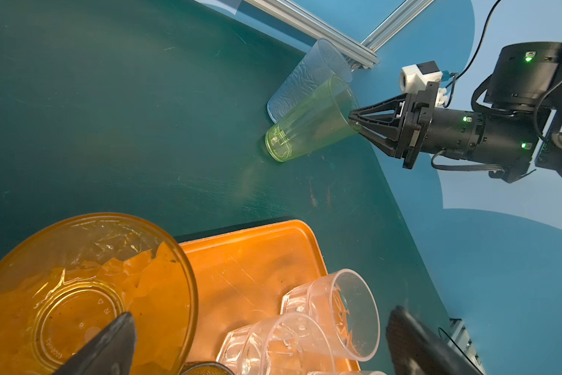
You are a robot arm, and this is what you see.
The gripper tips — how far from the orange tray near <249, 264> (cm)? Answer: 22.7 cm.
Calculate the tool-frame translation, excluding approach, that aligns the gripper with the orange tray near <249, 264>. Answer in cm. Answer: 1.1 cm left / 14.5 cm down.
